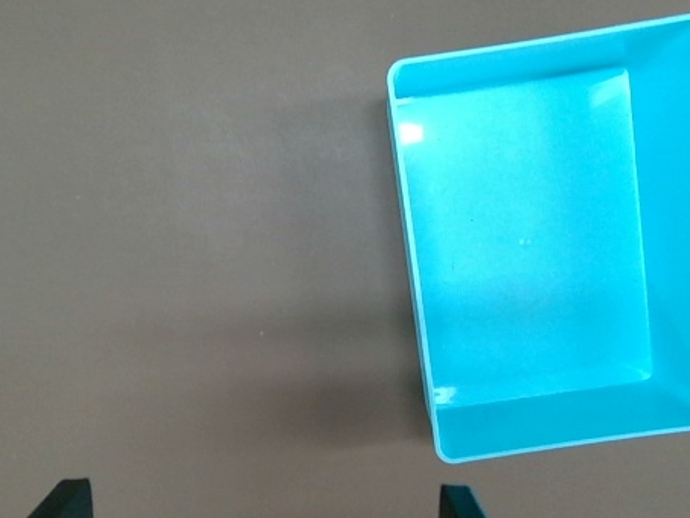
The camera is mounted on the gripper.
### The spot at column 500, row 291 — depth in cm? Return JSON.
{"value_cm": 57.1}

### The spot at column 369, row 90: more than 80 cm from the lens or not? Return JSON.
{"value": false}

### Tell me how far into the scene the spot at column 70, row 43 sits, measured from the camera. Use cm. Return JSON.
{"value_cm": 53.8}

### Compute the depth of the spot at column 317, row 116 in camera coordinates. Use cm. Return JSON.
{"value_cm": 55.2}

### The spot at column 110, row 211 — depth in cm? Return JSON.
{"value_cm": 55.1}

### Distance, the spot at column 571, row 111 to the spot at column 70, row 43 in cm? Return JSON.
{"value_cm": 46.8}

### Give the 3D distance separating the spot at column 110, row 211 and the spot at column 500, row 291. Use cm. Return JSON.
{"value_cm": 37.9}

